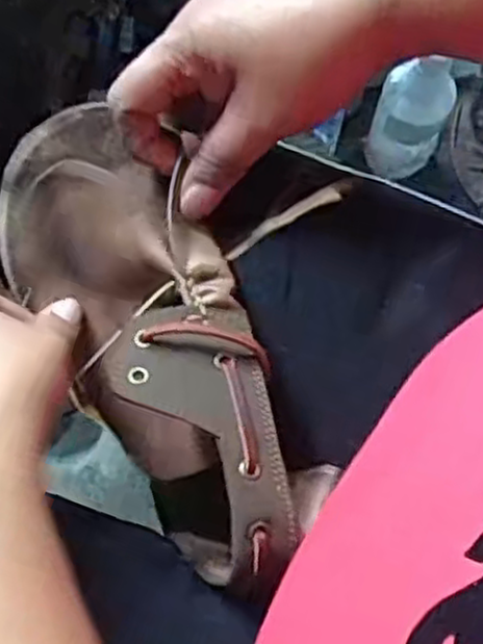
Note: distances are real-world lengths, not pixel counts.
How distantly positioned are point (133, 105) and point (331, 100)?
8.3cm

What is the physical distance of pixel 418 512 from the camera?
231mm

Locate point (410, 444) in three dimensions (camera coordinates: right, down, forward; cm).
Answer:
(5.7, 4.2, 26.6)

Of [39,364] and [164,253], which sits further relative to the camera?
[164,253]

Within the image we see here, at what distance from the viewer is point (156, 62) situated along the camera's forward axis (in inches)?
13.06

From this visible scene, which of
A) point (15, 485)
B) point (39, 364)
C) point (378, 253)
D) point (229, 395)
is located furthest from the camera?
point (378, 253)

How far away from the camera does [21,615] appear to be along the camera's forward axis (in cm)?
22.7

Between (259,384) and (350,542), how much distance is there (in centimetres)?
9.9

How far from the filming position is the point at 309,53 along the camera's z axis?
1.033 feet

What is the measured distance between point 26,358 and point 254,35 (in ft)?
0.501

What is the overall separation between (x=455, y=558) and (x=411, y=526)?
0.028 meters

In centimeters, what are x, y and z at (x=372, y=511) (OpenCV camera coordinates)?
(4.3, 6.2, 25.4)

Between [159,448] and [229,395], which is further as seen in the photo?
[159,448]

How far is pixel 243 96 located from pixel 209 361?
0.108 metres

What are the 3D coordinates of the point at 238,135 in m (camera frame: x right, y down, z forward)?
(-0.001, -0.076, 0.334)

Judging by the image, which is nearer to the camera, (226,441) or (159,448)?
(226,441)

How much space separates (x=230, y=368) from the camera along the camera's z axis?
334 millimetres

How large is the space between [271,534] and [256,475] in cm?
2.4

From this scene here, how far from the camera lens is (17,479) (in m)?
0.256

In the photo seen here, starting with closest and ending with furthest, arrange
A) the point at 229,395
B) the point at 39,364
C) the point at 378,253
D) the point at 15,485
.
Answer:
the point at 15,485 → the point at 39,364 → the point at 229,395 → the point at 378,253

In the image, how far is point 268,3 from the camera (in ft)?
1.051

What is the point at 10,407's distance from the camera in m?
0.268

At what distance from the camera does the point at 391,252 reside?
371mm
